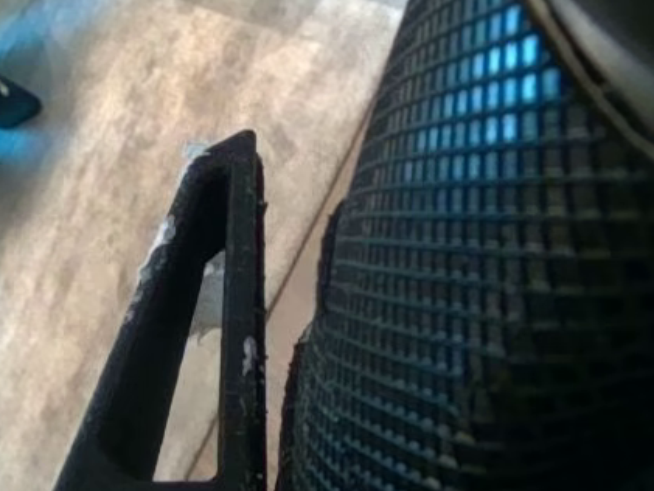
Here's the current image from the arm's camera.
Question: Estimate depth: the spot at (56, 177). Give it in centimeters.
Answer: 257.7

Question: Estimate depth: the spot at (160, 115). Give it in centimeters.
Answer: 232.0

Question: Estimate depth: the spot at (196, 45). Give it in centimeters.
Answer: 230.6

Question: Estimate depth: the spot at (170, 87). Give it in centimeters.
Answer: 233.7

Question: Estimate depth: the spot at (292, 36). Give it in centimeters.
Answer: 205.8

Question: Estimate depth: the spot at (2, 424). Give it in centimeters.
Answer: 239.1

